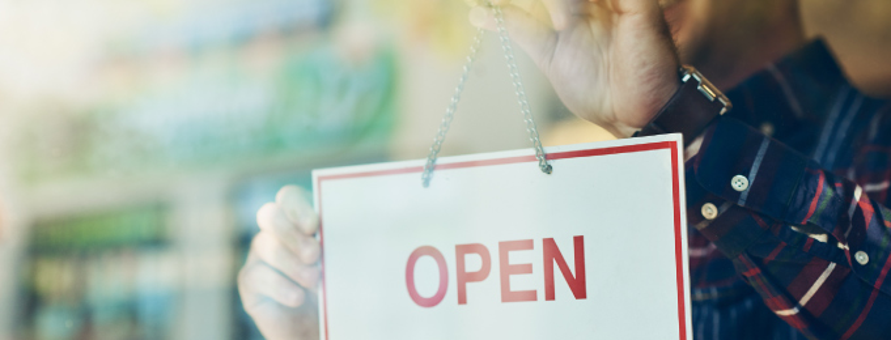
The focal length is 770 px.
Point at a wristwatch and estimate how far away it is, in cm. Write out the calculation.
Pixel: (688, 107)
Edges: (635, 136), (717, 88)
Apparent size = √((717 - 635)² + (136 - 88)²) = 95 px
Physical size ≈ 5.5 cm
Depth = focal length · physical size / apparent size = 770 · 5.5 / 95 = 44.6 cm
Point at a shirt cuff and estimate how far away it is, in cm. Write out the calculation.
Pixel: (750, 169)
Edges: (703, 143), (800, 195)
Apparent size = √((800 - 703)² + (195 - 143)²) = 110 px
Physical size ≈ 6.3 cm
Depth = focal length · physical size / apparent size = 770 · 6.3 / 110 = 44.1 cm
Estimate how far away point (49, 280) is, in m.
0.623
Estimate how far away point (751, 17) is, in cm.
56.4
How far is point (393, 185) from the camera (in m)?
0.450
